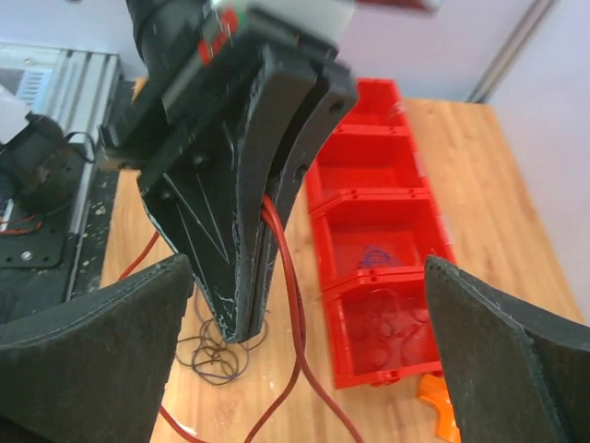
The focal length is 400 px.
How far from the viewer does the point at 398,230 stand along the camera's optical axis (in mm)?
619

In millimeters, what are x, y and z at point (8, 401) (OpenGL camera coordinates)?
(-47, -29, -68)

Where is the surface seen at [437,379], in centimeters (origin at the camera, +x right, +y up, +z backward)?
(18.5, -20.4, -49.8)

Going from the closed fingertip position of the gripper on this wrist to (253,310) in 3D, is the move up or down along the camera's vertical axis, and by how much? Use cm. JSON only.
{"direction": "down", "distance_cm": 2.3}

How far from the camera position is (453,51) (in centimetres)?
74.9

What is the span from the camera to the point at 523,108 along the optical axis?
72.3 centimetres

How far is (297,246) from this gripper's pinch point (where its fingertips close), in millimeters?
436

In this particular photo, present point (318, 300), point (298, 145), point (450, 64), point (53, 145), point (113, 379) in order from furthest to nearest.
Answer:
1. point (450, 64)
2. point (318, 300)
3. point (53, 145)
4. point (298, 145)
5. point (113, 379)

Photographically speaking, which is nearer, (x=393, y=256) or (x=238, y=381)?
(x=238, y=381)

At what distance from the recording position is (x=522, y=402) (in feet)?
0.24

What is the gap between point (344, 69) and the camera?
6.34 inches

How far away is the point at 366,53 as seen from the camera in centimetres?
74.5

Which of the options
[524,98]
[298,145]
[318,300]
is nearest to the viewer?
[298,145]

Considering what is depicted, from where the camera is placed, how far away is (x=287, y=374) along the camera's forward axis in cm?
49.5

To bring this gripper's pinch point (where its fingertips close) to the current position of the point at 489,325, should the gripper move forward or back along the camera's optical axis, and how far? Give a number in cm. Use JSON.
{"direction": "back", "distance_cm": 6.1}

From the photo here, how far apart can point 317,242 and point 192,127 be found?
411 millimetres

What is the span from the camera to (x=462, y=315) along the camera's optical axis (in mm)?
107

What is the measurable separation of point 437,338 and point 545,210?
2.186 ft

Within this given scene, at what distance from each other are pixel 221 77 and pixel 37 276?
489 mm

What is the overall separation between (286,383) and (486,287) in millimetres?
432

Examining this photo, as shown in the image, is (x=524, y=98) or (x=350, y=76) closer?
(x=350, y=76)

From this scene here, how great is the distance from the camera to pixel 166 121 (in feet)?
0.54

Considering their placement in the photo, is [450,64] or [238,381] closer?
[238,381]

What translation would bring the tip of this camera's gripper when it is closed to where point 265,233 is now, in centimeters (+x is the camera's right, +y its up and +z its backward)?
(-1.7, 1.2, -2.1)

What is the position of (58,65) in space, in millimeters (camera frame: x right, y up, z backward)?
(-397, 262, -691)

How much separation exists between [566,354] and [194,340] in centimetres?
48.7

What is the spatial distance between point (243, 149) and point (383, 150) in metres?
0.54
